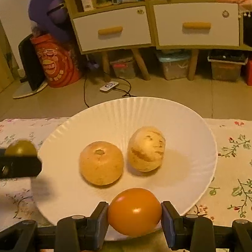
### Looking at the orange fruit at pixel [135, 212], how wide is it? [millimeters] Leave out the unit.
32

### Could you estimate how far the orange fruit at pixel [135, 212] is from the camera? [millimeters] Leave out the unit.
129

